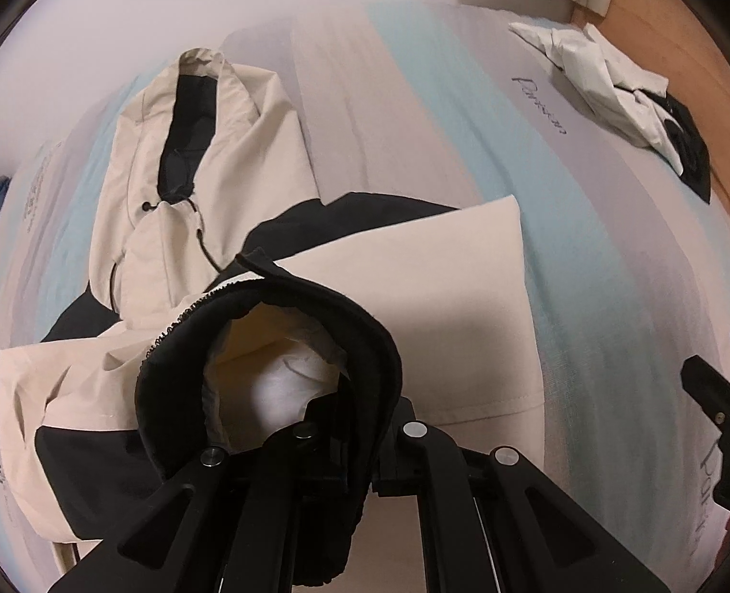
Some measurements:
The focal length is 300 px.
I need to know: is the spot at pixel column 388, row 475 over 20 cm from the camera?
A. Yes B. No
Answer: B
